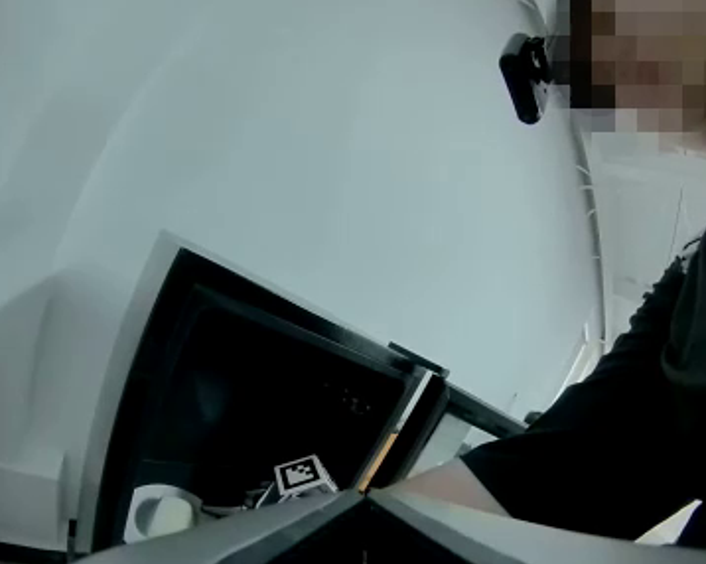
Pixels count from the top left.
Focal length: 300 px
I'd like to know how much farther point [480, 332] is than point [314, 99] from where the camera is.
73.7 cm
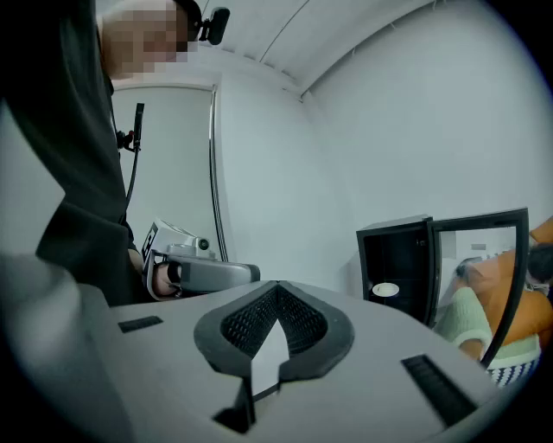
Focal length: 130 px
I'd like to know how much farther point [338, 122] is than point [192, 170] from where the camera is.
25.3 cm
